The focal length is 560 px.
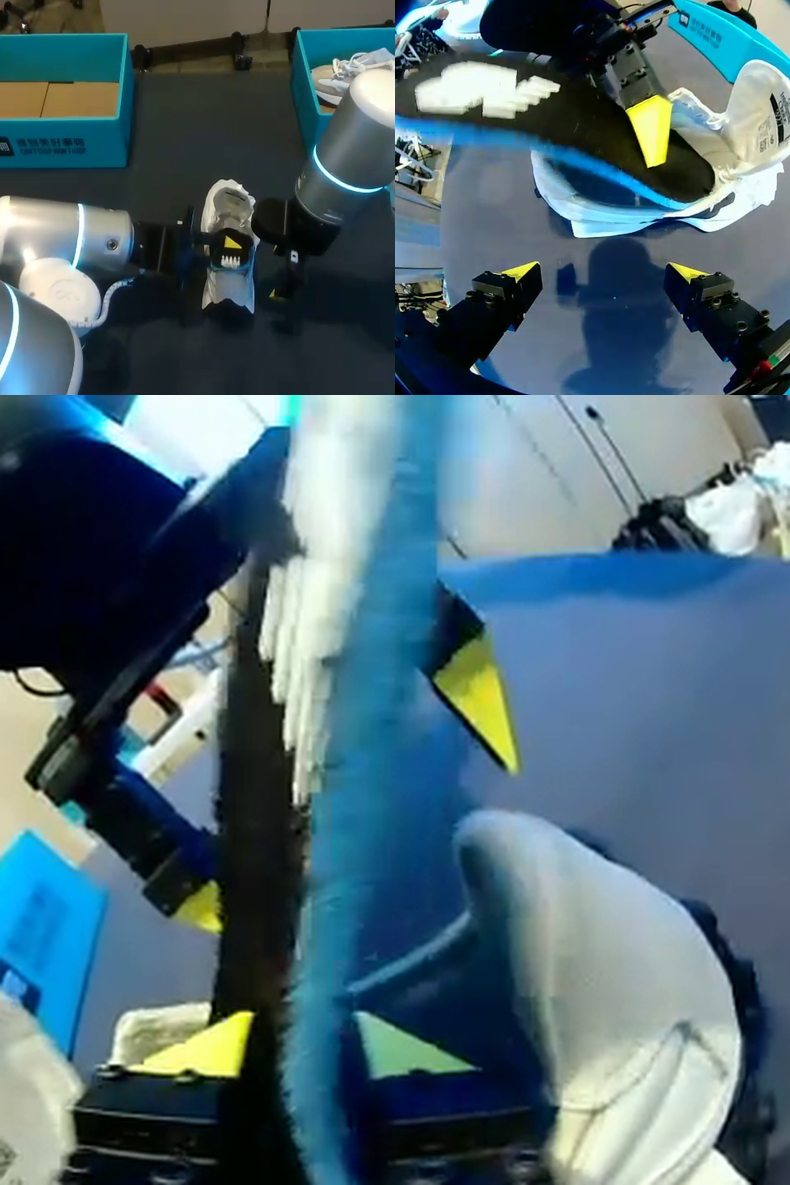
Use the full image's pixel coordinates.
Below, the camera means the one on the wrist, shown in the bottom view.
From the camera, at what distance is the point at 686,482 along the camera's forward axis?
198.7 cm

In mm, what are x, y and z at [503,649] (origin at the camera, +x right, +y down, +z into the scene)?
(90, -112, 433)

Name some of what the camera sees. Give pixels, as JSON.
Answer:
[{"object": "insole", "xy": [352, 741]}, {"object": "shoe", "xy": [626, 1032]}]

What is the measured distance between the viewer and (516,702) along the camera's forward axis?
36.3 centimetres

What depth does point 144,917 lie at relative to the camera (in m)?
0.499

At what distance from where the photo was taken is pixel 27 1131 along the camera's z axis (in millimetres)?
104

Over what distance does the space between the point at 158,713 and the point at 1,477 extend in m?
2.017

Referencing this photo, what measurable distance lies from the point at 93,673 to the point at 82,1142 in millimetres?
125

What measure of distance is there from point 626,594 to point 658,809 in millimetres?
219

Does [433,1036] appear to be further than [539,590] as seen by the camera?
No

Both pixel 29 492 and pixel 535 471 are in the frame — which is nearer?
pixel 29 492

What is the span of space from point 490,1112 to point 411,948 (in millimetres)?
186

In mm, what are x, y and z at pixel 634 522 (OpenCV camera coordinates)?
(1042, -1107, 1975)

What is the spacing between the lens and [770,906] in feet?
0.514

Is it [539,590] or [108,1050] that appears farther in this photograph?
[539,590]

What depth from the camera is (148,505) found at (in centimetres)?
10.4

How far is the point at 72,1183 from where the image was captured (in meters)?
0.054

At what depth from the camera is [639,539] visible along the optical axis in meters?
1.915
